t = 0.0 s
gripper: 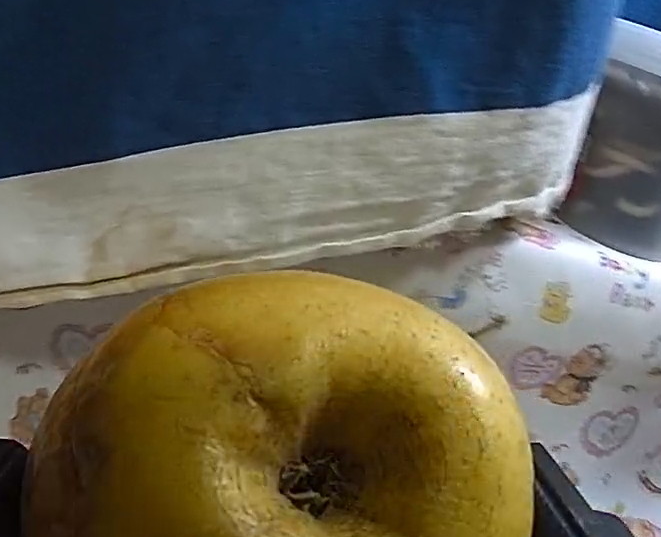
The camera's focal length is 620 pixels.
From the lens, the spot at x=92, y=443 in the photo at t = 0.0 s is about 3.1 inches away.
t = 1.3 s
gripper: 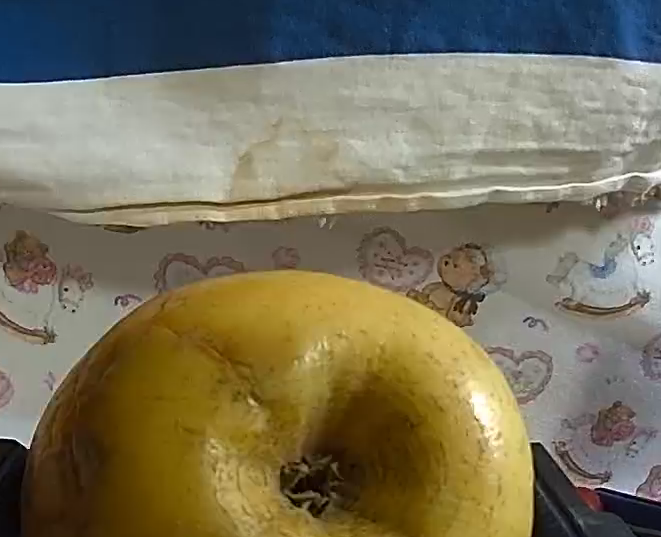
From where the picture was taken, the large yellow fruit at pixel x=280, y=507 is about 3.1 inches away.
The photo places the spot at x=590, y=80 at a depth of 6.4 inches.
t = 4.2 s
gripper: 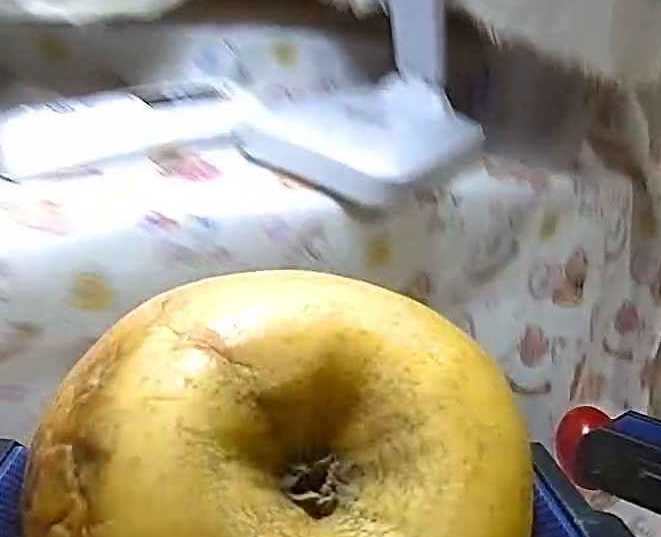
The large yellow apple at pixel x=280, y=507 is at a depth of 3.1 inches.
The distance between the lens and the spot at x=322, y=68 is 14.0 inches.
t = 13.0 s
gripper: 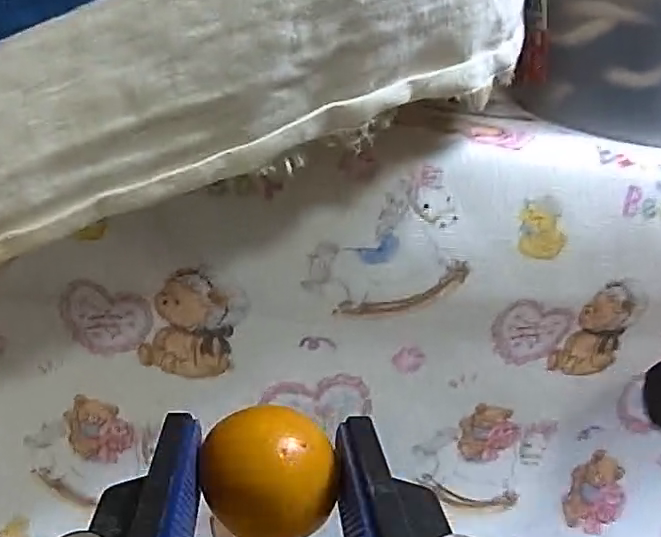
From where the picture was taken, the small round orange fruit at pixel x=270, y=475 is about 4.1 inches away.
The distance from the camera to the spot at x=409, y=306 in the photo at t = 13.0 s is 7.0 inches.
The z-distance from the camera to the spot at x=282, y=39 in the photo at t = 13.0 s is 4.5 inches.
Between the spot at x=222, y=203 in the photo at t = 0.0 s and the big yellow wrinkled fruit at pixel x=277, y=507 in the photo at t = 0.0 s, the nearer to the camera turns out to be the big yellow wrinkled fruit at pixel x=277, y=507 in the photo at t = 0.0 s.
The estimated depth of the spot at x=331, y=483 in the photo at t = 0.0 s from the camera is 3.4 inches.
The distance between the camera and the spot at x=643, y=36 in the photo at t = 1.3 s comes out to 6.2 inches.
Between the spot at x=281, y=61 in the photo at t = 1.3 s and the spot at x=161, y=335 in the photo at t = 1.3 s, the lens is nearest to the spot at x=161, y=335 in the photo at t = 1.3 s.
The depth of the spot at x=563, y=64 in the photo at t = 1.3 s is 6.3 inches.
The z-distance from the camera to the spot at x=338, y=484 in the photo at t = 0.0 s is 3.4 inches.
